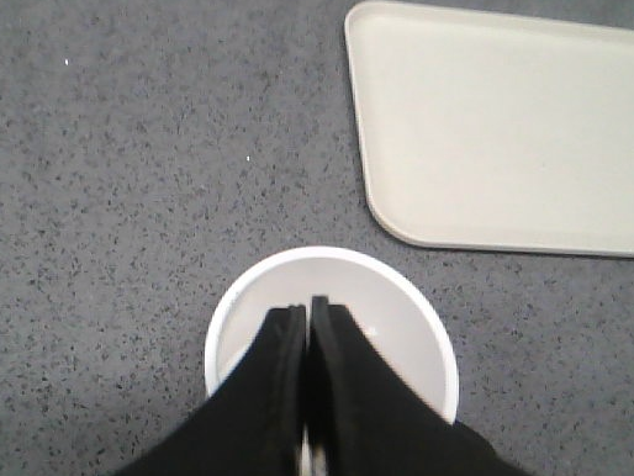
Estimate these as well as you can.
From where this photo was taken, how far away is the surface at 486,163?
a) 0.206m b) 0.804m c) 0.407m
c)
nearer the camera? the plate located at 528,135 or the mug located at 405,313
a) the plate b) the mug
b)
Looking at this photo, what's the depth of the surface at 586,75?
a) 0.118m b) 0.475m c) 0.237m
b)
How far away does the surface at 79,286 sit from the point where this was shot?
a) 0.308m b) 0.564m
a)
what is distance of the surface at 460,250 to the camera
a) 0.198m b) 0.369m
b)
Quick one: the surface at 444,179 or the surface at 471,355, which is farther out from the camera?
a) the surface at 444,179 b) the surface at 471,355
a)
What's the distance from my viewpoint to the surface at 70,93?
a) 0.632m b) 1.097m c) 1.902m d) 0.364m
d)
